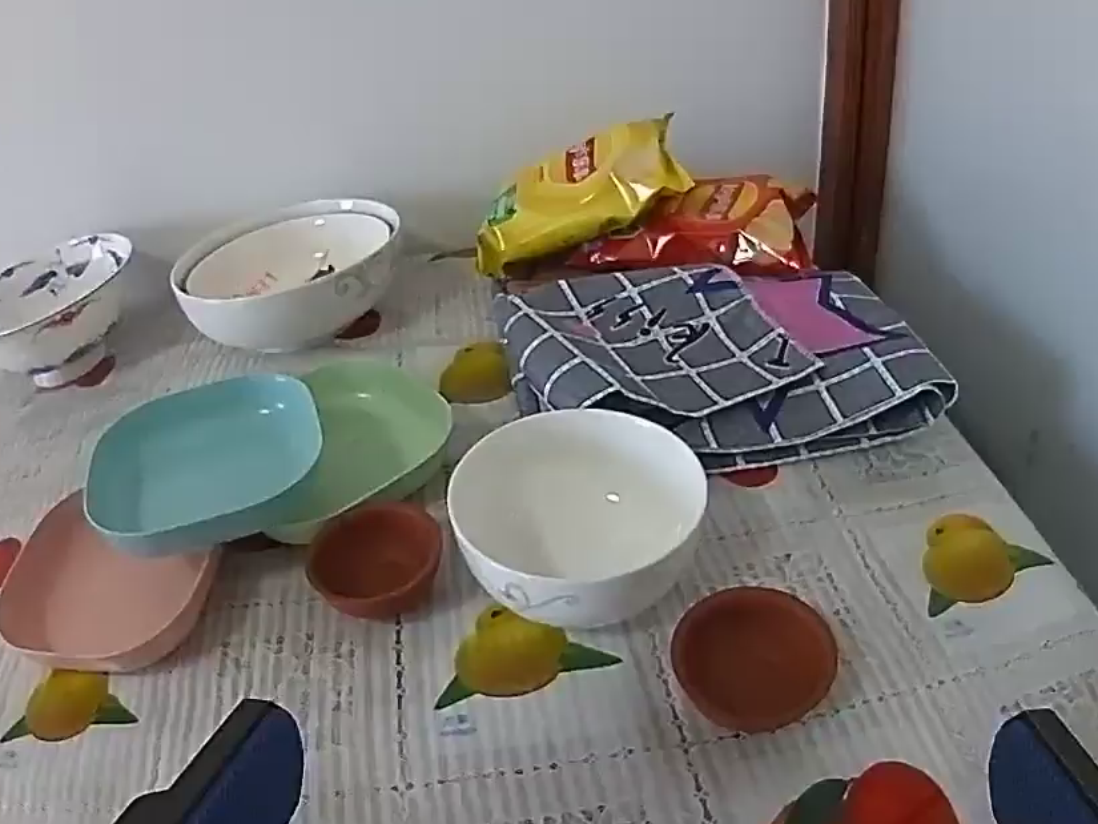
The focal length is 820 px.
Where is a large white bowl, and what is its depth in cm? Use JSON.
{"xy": [33, 342], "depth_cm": 50.6}
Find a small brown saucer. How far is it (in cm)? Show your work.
Pixel: (751, 648)
Endpoints: (685, 691), (825, 621)
Span in pixels = sqrt((825 - 685)**2 + (691 - 621)**2) = 157 px
Real span ~ 7.0 cm
Distance from the camera = focal length * real span / span in pixels = 820 * 7.0 / 157 = 36.6 cm
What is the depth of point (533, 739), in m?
0.341
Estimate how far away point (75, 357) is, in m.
0.553
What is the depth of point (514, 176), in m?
0.657
